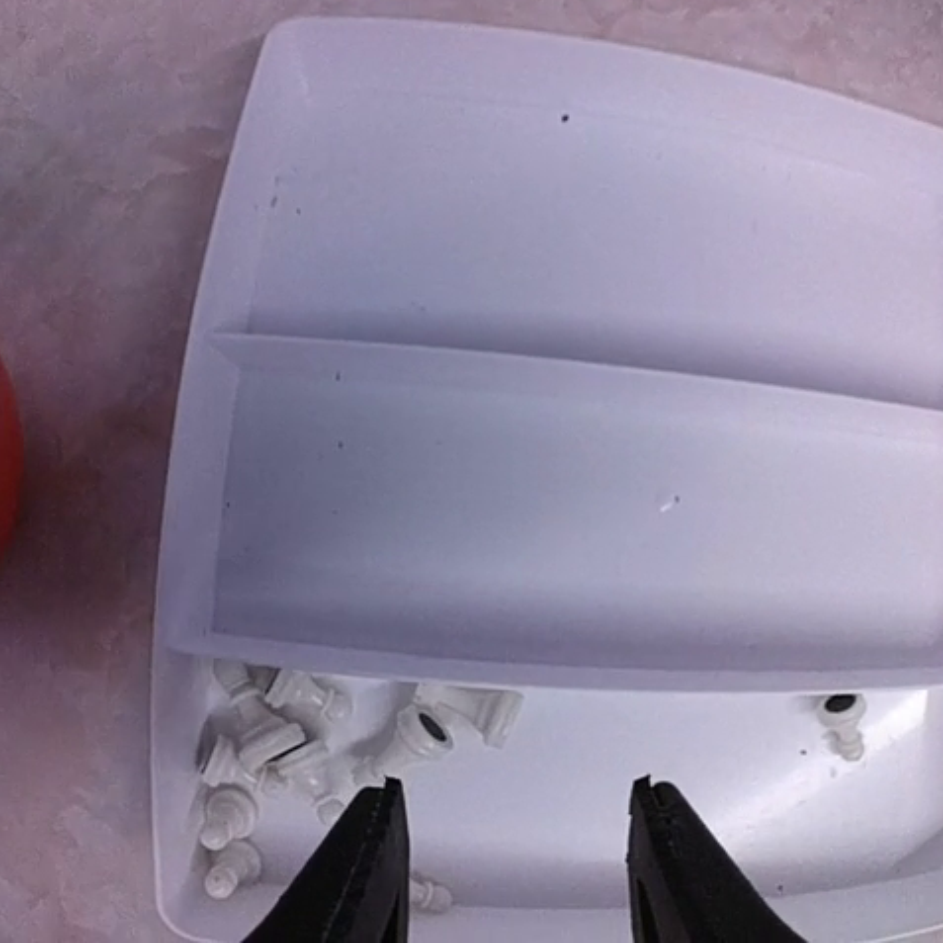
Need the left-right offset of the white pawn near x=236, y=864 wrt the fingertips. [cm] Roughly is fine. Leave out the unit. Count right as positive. -8
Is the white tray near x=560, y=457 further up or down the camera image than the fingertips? up
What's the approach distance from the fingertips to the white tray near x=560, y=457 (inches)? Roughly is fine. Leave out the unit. 5
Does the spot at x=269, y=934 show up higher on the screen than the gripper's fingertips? no
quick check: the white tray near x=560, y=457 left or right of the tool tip right
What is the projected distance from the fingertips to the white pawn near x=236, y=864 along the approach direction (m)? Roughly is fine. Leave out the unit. 0.04
